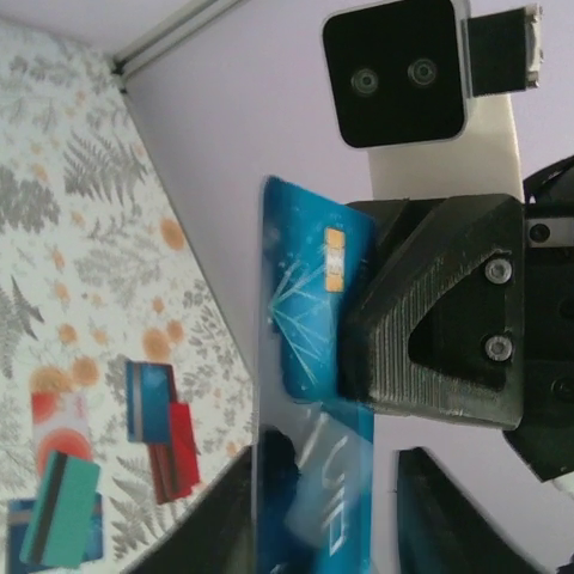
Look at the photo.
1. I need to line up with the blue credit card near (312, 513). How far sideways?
It's 4mm to the left.
